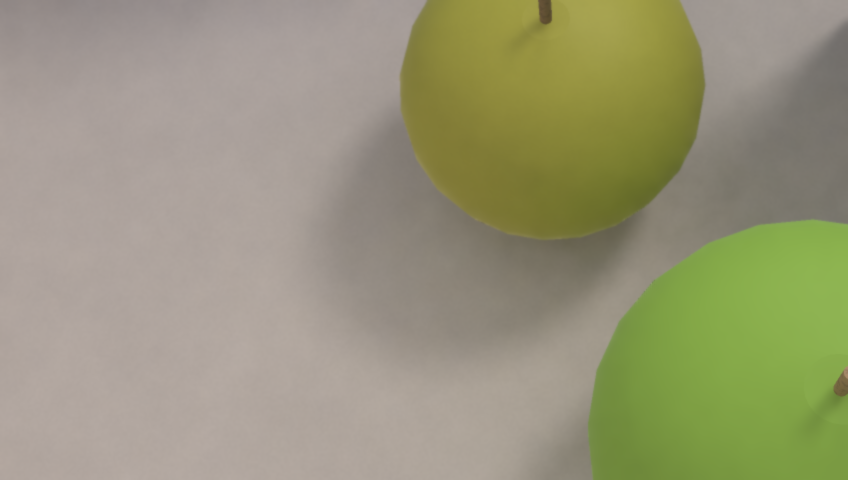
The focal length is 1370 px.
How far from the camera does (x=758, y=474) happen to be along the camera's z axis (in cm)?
22.3

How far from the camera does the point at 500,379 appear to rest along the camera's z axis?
308 mm

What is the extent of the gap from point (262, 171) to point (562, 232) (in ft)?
0.273

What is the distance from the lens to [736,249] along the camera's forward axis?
0.810 feet

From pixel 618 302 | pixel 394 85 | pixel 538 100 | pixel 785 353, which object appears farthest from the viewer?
pixel 394 85

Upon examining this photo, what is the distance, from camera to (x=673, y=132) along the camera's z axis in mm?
278

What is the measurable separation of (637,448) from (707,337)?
2.3 centimetres

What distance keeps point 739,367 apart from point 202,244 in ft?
0.484

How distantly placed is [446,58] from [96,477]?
12.6 centimetres

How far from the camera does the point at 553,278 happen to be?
0.315 m

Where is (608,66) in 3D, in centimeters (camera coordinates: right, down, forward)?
(3.6, -3.4, 26.8)

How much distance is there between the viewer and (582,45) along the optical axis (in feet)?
0.880

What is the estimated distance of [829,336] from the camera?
22.7 centimetres

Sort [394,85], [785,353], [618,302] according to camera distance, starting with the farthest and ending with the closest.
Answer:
[394,85]
[618,302]
[785,353]

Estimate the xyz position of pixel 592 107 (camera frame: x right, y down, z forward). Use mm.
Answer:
(33, -26, 268)

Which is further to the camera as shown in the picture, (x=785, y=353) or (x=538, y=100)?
(x=538, y=100)

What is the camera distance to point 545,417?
0.998 feet

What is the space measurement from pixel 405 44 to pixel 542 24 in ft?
0.253

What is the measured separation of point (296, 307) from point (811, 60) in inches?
5.36

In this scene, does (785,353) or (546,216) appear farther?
(546,216)

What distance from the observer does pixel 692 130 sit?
11.25 inches

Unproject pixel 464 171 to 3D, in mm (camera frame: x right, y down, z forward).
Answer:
(8, -14, 280)

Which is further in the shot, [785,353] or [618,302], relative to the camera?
[618,302]
